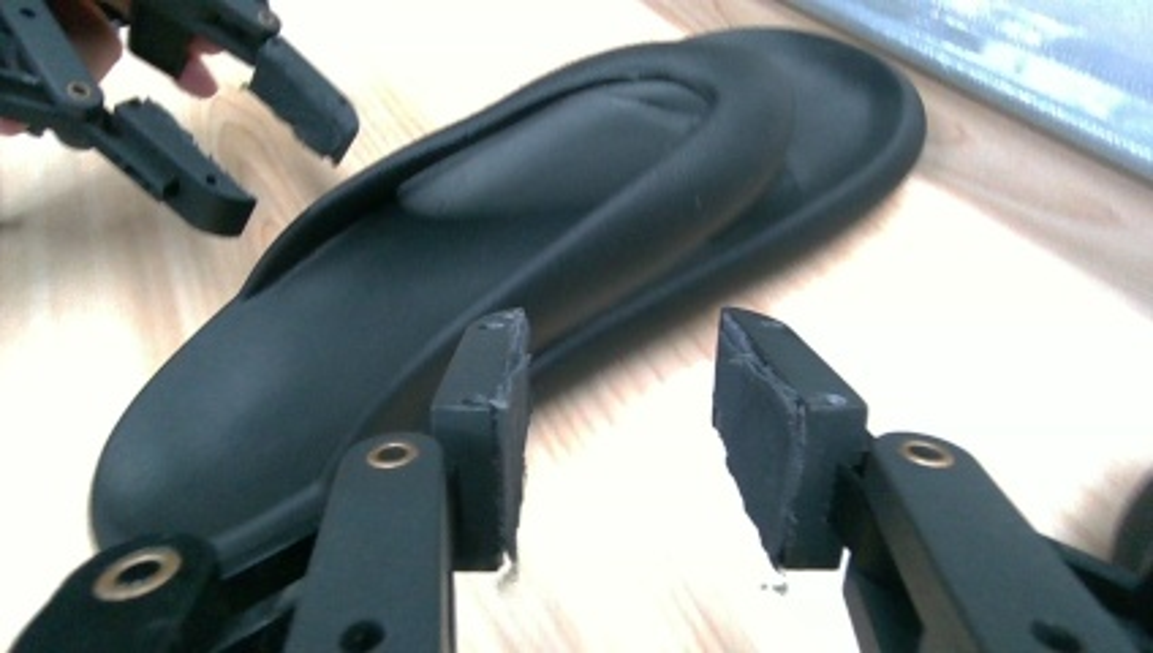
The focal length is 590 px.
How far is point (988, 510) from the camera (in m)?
0.060
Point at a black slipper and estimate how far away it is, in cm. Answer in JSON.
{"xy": [667, 167], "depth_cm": 14.2}
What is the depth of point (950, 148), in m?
0.199
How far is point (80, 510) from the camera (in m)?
0.199
